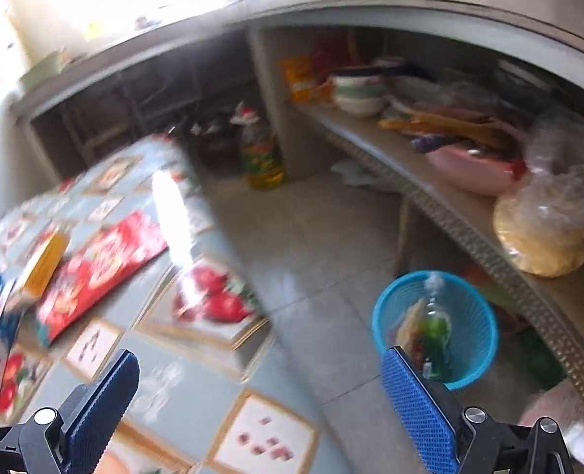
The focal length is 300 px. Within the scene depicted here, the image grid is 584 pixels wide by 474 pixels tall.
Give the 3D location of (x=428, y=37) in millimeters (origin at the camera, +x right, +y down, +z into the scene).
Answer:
(474, -686, 778)

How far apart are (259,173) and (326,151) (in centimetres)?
29.4

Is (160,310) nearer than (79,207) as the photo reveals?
Yes

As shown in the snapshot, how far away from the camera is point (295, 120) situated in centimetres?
108.6

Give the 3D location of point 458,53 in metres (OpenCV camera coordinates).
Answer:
(0.512, -0.565, 0.681)

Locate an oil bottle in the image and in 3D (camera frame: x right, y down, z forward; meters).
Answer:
(263, 155), at (-0.106, -0.321, 1.141)

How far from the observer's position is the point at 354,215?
1.053m

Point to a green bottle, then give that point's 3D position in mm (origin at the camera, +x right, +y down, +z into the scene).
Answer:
(434, 331), at (274, 169, 504)

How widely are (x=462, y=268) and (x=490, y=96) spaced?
1.654 ft

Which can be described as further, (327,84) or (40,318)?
(327,84)

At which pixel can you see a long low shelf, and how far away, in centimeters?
[463,223], 45.7 centimeters

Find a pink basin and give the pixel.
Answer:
[473,169]

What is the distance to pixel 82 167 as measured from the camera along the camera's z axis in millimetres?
1313

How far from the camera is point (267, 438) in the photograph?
164 mm

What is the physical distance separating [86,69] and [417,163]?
1.167 meters

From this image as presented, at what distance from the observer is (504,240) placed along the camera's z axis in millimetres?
400

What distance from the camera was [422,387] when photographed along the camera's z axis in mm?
77

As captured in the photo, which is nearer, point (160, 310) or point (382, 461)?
point (160, 310)

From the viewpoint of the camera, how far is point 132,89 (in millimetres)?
1190

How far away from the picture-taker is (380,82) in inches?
28.25

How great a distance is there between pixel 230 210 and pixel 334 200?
407 millimetres
